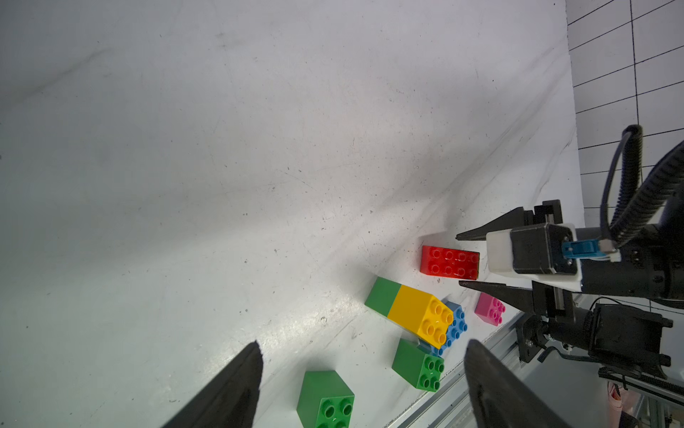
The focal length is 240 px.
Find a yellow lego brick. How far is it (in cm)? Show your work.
Location: (419, 312)
Edge pixels: (412, 332), (433, 296)
Apparent size = √((433 − 412)² + (332 − 296)²) = 42 px
True size ≈ 3.2 cm
Depth = focal length × true size ÷ apparent size = 240 × 3.2 ÷ 42 = 18.3 cm
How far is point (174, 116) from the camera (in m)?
0.169
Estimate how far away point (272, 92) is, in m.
0.204
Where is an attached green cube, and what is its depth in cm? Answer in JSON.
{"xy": [385, 289], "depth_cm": 23.7}
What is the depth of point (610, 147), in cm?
53.2
